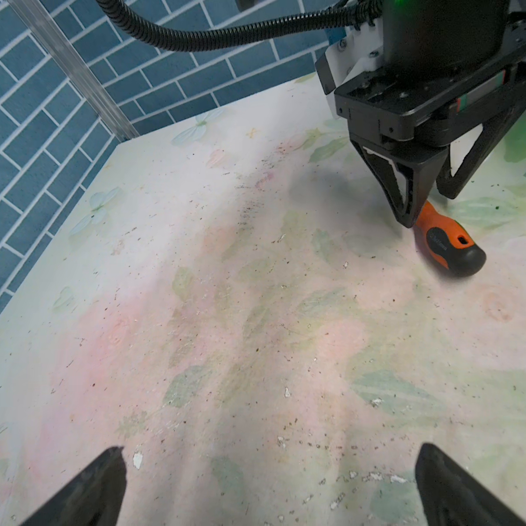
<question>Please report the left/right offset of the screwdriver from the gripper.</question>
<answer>13.0 cm right, approximately.</answer>
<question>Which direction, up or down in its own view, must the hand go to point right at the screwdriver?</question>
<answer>Looks like up.</answer>
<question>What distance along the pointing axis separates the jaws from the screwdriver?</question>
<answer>The screwdriver: 13.0 cm.</answer>
